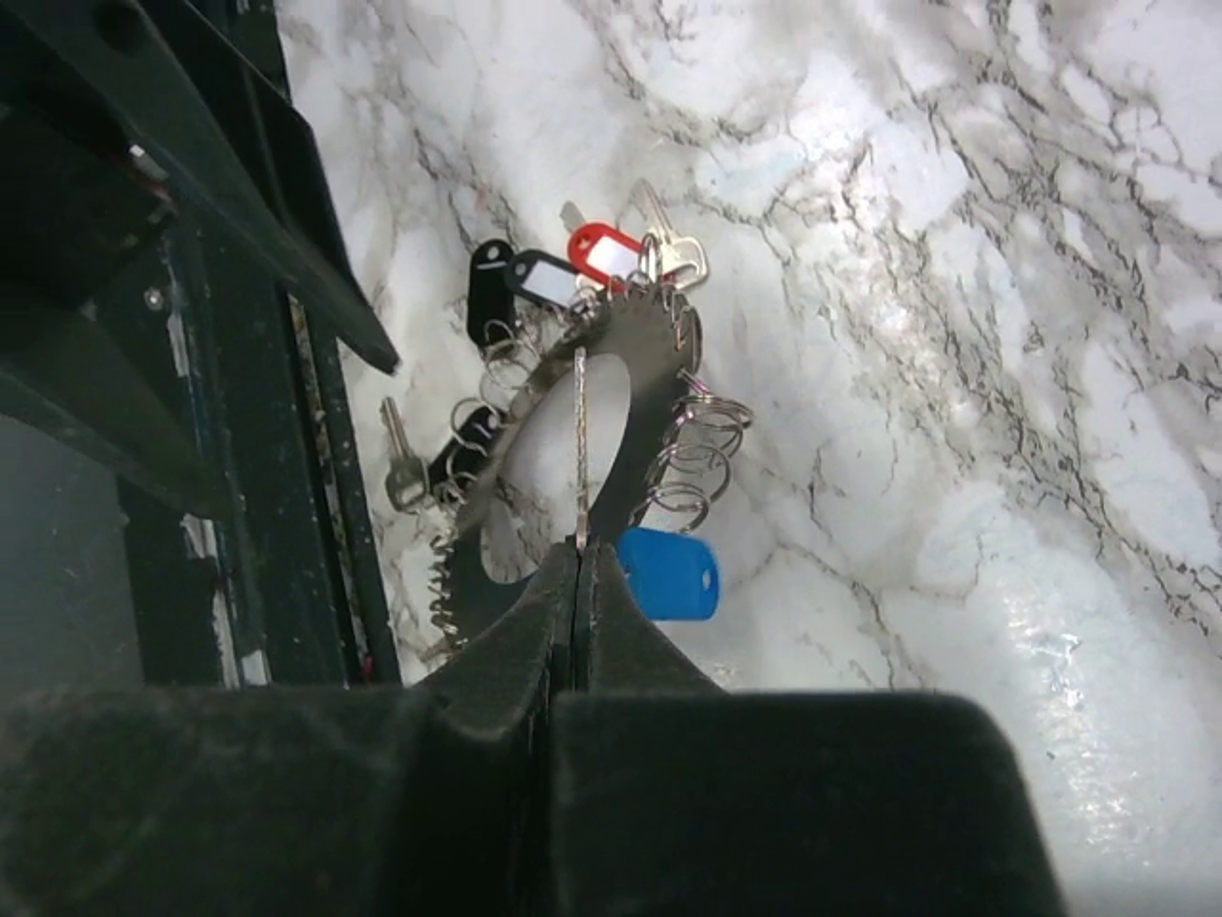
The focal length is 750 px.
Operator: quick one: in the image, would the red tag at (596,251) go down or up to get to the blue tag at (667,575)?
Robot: down
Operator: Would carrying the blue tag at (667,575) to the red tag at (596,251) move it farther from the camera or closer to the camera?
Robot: farther
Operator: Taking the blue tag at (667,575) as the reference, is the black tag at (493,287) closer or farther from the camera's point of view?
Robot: farther
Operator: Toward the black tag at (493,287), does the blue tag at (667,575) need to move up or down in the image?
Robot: up
